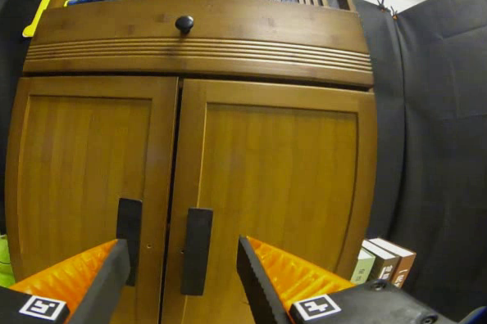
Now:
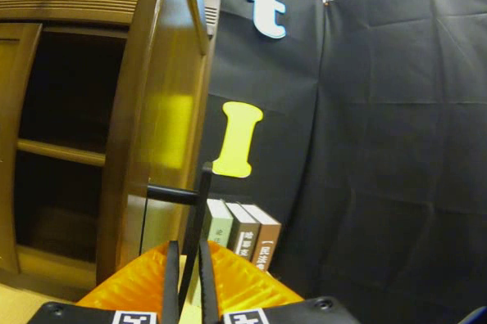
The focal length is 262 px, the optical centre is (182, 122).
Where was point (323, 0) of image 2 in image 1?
[391, 13]
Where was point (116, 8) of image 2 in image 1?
[274, 57]
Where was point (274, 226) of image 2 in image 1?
[410, 256]
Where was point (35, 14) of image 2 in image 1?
[165, 64]
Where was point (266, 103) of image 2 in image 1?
hidden
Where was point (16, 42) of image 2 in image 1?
[148, 103]
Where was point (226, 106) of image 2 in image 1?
hidden
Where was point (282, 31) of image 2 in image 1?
hidden
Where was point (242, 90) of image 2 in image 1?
hidden
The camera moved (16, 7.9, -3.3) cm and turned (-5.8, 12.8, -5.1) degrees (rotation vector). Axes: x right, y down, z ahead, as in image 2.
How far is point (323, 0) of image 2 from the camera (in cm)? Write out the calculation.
In image 1: (391, 13)
Lens distortion: too large to triangulate
Depth by eye ≈ 111.6 cm
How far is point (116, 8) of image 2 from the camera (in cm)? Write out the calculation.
In image 1: (274, 57)
Lens distortion: too large to triangulate
Depth by eye ≈ 37.0 cm
